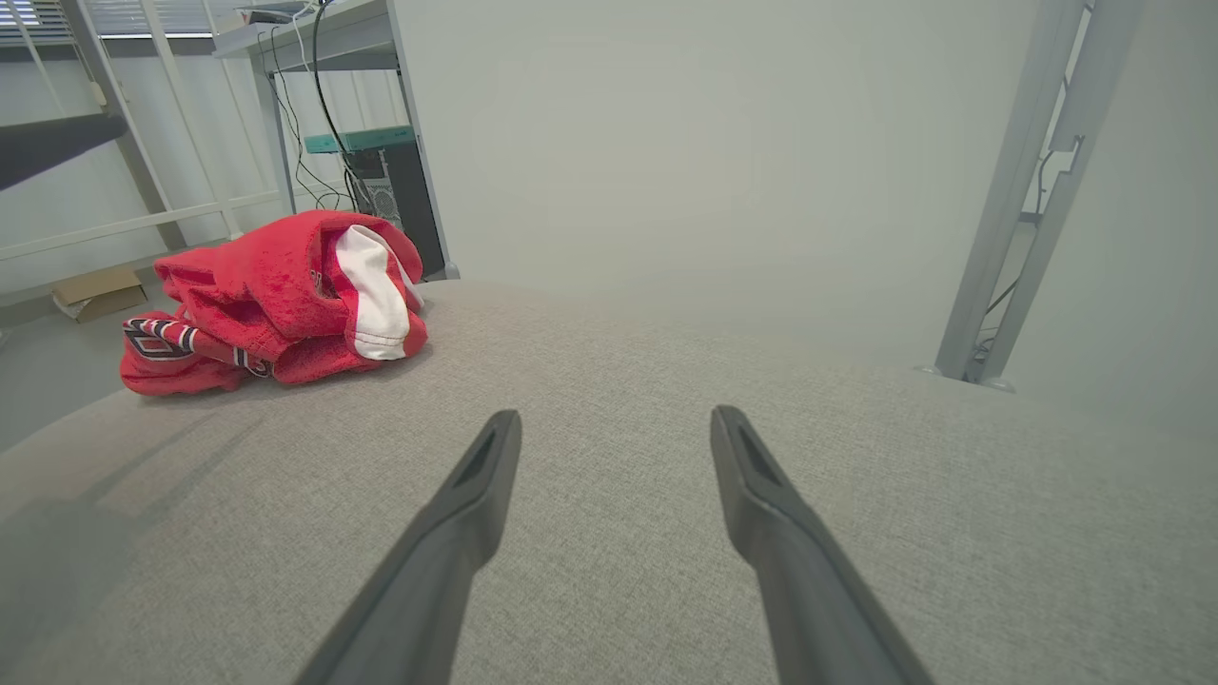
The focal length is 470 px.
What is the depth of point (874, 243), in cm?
54.5
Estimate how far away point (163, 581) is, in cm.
20.2
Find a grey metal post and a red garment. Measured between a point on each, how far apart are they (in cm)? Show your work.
Grey metal post: pixel (163, 226), depth ≈ 186.6 cm
Red garment: pixel (302, 303), depth ≈ 30.3 cm
Offset across the image ≈ 173.8 cm
Depth offset = 186.6 - 30.3 = 156.3 cm
Straight-line distance = √(offset across the image² + depth offset²) = √(173.8² + 156.3²) = 233.7 cm
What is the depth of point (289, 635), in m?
0.174
